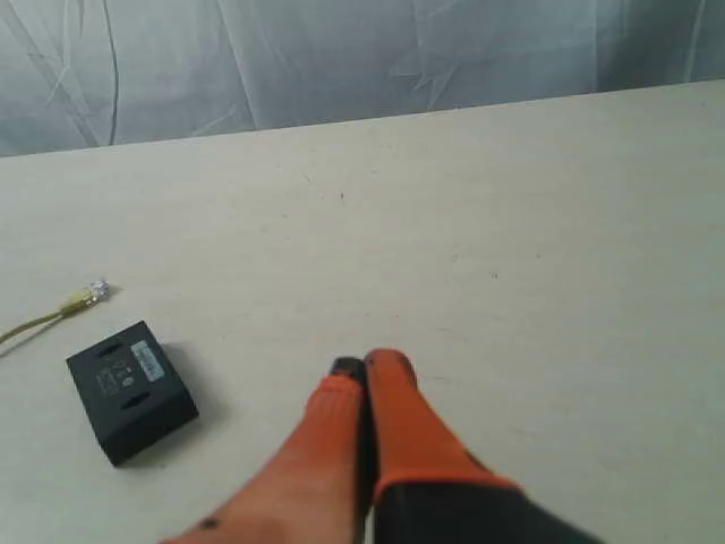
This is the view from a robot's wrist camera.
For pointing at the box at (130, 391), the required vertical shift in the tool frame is down.
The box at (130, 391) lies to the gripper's left.
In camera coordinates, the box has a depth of 0.330 metres.
